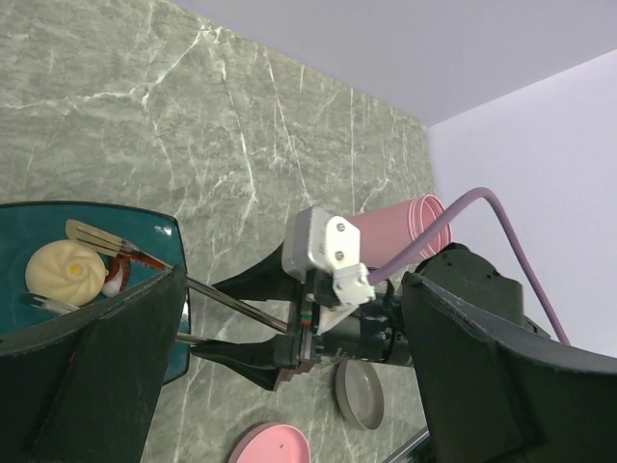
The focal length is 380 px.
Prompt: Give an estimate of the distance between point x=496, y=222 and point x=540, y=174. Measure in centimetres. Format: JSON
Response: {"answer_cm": 14.9}

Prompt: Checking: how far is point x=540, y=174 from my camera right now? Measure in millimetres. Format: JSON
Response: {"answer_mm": 891}

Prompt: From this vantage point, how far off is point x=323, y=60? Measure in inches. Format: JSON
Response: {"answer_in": 27.3}

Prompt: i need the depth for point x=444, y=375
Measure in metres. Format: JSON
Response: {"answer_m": 0.103}

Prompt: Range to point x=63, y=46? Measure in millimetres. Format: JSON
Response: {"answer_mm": 387}

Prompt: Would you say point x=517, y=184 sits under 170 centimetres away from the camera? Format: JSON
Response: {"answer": true}

